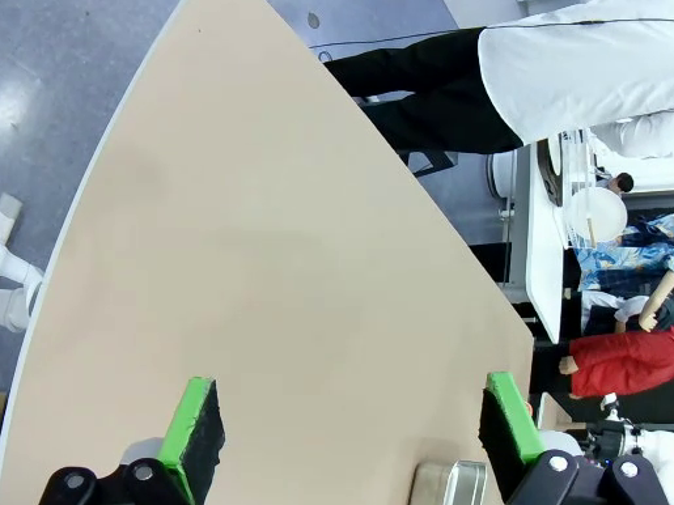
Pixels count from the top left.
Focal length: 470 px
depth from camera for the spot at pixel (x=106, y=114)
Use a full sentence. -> The camera depth at the spot at pixel (x=106, y=114) is 42.4 inches.
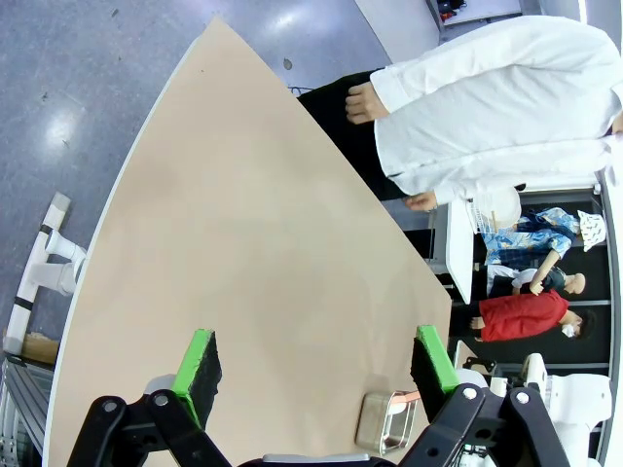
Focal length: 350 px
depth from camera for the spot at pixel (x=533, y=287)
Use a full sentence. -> The camera depth at the spot at pixel (x=533, y=287) is 71.1 inches.
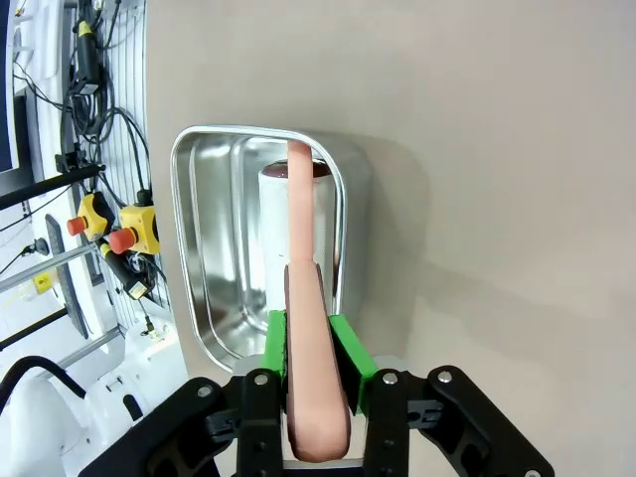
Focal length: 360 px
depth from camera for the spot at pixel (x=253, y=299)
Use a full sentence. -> The camera depth at the spot at pixel (x=253, y=299) is 12.0 inches.
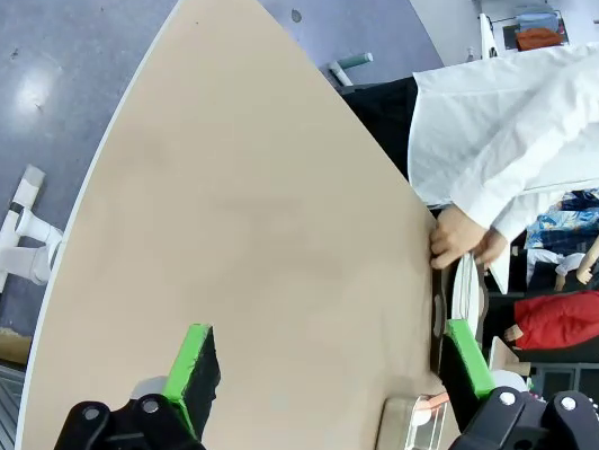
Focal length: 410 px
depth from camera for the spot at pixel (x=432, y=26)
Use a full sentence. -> The camera depth at the spot at pixel (x=432, y=26) is 135.4 inches.
